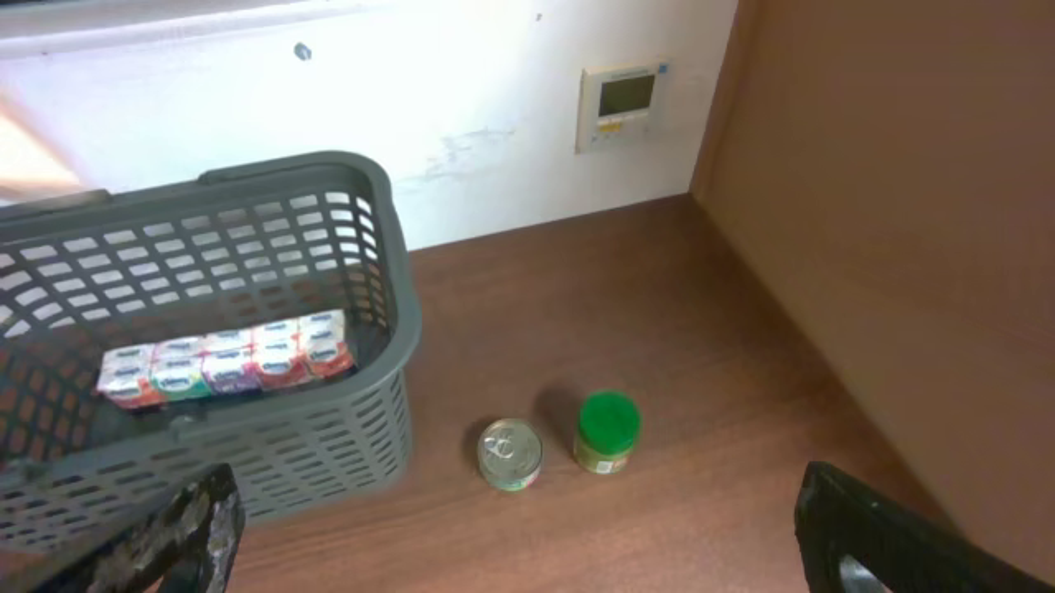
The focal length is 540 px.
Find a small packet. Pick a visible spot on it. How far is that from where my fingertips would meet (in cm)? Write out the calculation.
Where the fingertips would meet: at (521, 490), depth ≈ 9.5 cm
Small packet: at (228, 373), depth ≈ 60.2 cm
Ahead = object depth − fingertip depth = 60.2 − 9.5 = 50.7 cm
Right of the fingertips ≈ -33.3 cm
Down from the fingertips ≈ 5.4 cm
Straight-line distance = √(ahead² + right² + down²) = √(50.7² + (-33.3)² + 5.4²) = 60.9 cm
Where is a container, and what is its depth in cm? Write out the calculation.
Pixel: (610, 419)
Edges: (600, 474), (615, 393)
Size in the image = √((615 − 600)² + (474 − 393)²) = 82 px
Real size ≈ 9.6 cm
Distance from the camera = focal length × real size / size in the image = 540 × 9.6 / 82 = 63.2 cm
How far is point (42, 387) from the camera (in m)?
0.559
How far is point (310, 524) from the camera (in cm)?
58.0
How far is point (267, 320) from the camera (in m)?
0.673
